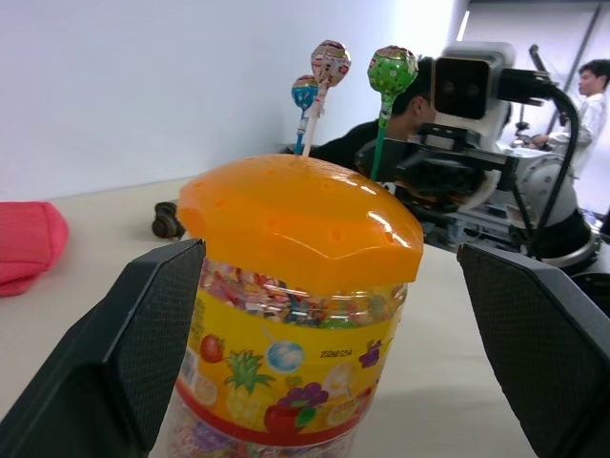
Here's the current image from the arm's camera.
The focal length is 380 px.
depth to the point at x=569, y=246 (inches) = 13.1
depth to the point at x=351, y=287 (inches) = 6.1
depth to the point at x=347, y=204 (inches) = 6.7
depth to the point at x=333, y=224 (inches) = 6.2
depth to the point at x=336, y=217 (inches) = 6.3
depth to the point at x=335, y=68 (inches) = 8.9
